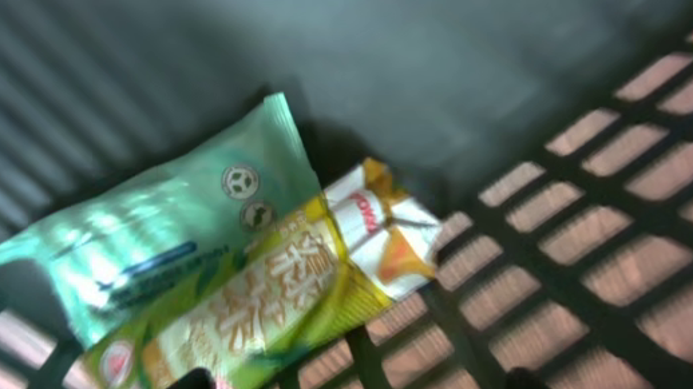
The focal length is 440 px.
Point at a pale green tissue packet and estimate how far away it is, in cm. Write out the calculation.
Pixel: (166, 229)
Endpoints: (55, 290), (306, 155)
Size in pixels = √((306 − 55)² + (290 − 155)²) = 285 px
Physical size ≈ 11.8 cm
Distance from the camera = focal length × physical size ÷ size in pixels = 440 × 11.8 ÷ 285 = 18.2 cm
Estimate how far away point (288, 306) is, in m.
0.146
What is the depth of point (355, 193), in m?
0.158
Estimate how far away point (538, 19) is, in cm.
18.8
